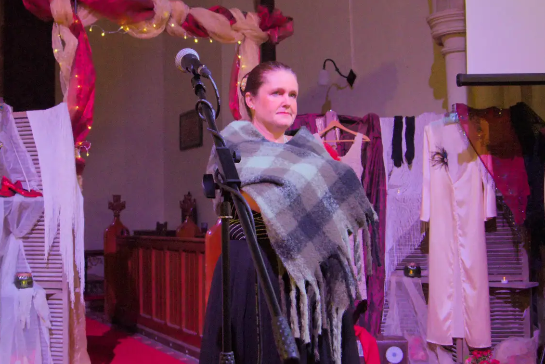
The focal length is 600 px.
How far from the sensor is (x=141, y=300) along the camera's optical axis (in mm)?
6078

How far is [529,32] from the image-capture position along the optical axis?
11.2 feet

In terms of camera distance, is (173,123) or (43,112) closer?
(43,112)

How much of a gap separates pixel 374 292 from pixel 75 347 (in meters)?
1.96

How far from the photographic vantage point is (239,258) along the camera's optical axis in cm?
172

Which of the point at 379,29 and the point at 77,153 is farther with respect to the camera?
the point at 379,29

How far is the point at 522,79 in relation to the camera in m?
3.33

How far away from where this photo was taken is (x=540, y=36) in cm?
339

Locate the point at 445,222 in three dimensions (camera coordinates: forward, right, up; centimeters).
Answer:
(381, 108, -26)

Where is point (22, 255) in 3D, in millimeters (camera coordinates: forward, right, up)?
(3400, -1436, -425)

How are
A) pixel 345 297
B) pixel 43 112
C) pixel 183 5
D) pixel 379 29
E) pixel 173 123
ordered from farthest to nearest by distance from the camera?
pixel 173 123, pixel 379 29, pixel 183 5, pixel 43 112, pixel 345 297

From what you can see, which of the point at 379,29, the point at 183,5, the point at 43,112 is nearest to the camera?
the point at 43,112

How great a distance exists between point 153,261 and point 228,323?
15.5 feet

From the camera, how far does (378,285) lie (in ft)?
13.0

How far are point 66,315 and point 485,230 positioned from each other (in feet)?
8.58

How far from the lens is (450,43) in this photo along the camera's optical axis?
4629 millimetres

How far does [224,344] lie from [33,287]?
96.4 inches

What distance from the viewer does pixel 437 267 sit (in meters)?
3.79

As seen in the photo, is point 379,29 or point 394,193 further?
point 379,29

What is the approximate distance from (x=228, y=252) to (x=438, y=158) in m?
2.82

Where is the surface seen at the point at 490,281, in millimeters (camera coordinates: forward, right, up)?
(3882, 1396, -641)

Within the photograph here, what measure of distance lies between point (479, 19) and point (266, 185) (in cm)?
233

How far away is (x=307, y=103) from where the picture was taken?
6488 millimetres
